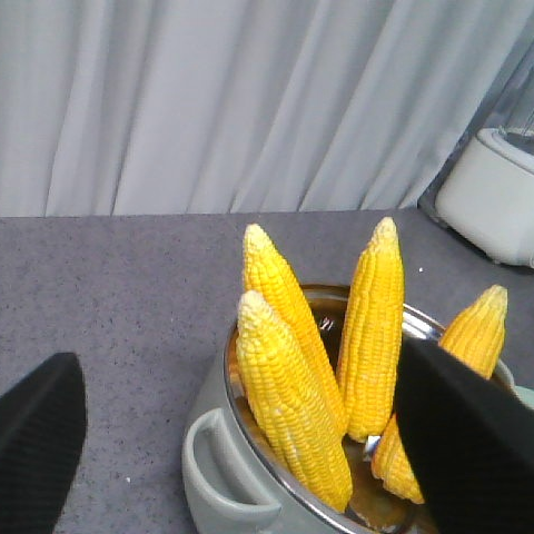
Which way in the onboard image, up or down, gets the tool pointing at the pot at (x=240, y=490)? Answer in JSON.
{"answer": "down"}
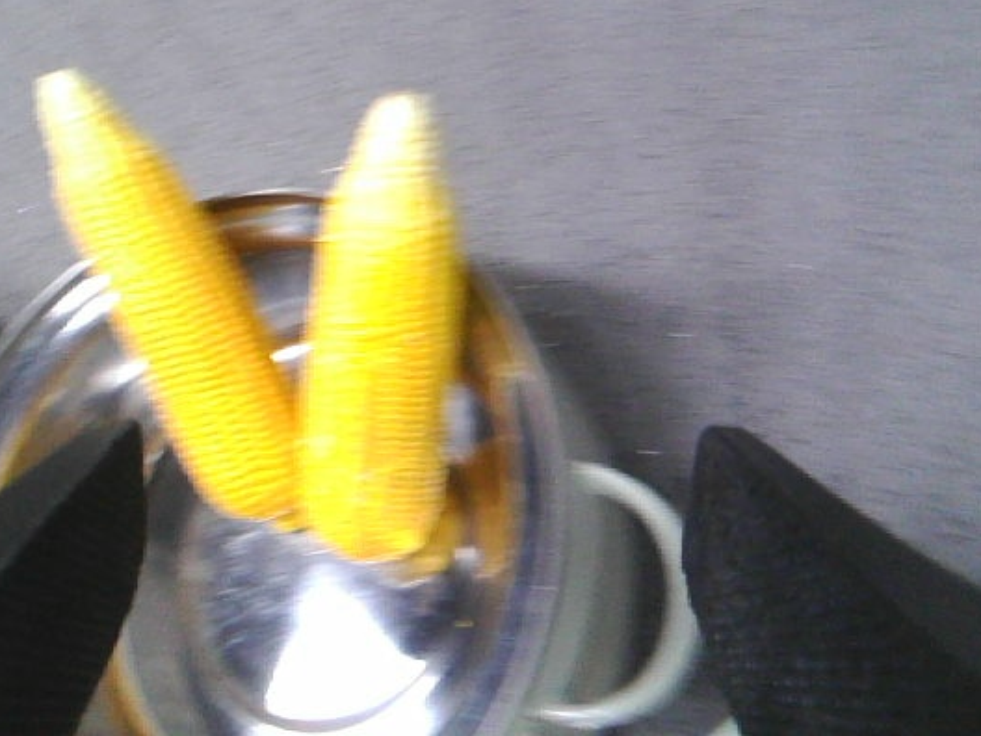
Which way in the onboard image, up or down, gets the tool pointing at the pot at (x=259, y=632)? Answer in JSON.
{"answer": "down"}
